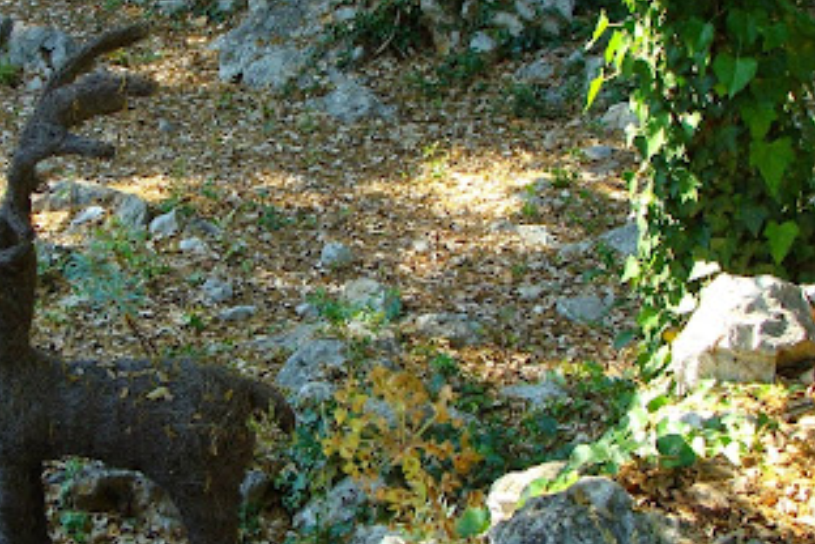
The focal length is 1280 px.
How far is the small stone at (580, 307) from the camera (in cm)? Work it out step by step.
Opposite edges: (555, 309), (610, 309)
Real size ~ 22.3 cm
Size in pixels = 610 - 555 = 55 px
Depth = focal length * real size / size in pixels = 1280 * 22.3 / 55 = 519.0 cm
